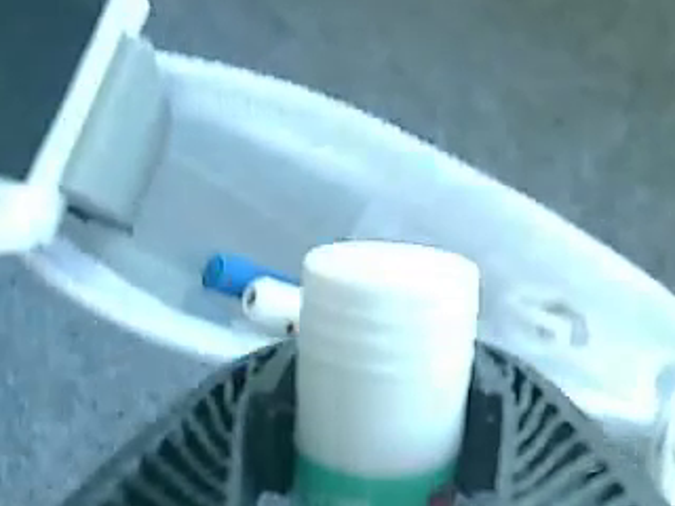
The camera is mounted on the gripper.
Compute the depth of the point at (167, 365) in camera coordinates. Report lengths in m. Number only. 0.357
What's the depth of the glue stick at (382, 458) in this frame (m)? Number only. 0.113
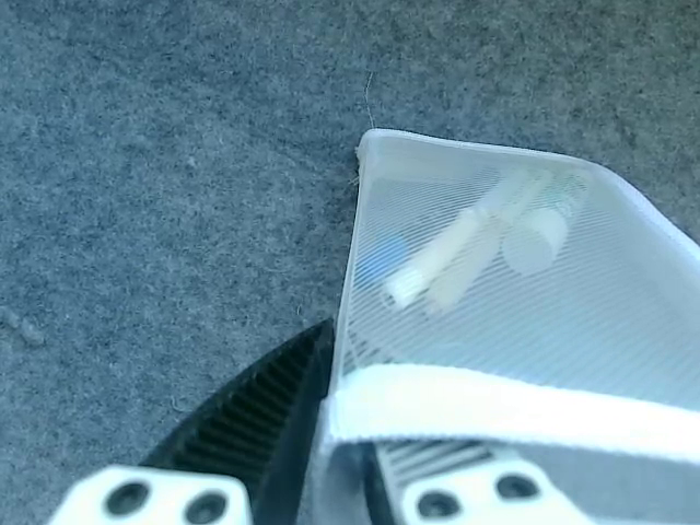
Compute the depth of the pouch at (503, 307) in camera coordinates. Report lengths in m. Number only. 0.228
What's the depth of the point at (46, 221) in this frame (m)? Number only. 0.258
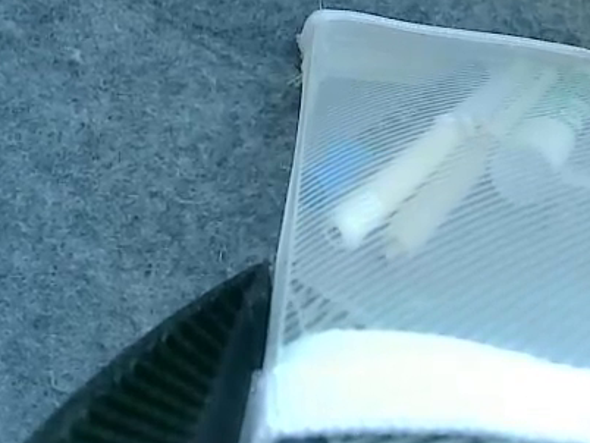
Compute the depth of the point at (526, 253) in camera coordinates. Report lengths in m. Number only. 0.241
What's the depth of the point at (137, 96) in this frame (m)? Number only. 0.259
